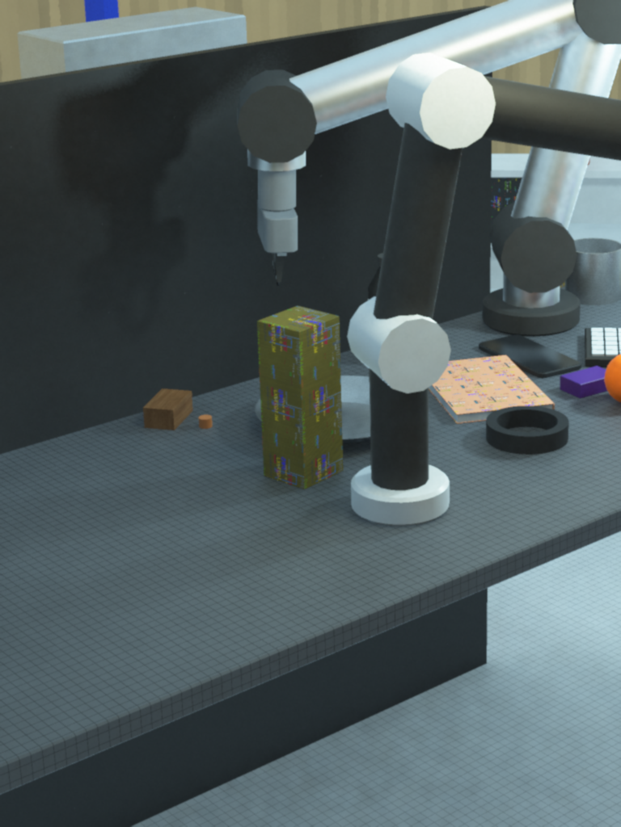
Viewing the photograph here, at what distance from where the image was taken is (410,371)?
184.7 cm

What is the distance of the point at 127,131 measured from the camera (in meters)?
2.493

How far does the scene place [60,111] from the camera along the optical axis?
2415mm

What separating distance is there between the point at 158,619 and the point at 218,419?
540 millimetres

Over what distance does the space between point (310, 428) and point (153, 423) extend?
0.290 meters

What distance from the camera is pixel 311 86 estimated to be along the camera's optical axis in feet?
7.795

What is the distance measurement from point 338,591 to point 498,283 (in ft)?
7.473

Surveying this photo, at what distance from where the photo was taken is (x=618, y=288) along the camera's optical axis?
8.600ft

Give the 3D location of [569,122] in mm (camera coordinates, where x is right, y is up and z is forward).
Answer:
(277, 312, 1823)

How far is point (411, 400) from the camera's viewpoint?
1.876m

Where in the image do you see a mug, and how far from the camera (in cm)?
(596, 271), 259.3 cm

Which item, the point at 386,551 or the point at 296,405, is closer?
the point at 386,551

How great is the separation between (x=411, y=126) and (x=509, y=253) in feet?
2.255

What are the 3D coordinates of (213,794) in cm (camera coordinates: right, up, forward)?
(-16.9, -66.1, 295.7)

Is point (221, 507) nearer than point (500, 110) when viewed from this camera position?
No

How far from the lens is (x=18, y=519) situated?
1.955 m

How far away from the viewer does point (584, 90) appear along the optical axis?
238.4cm

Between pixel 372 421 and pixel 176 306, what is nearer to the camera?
pixel 372 421
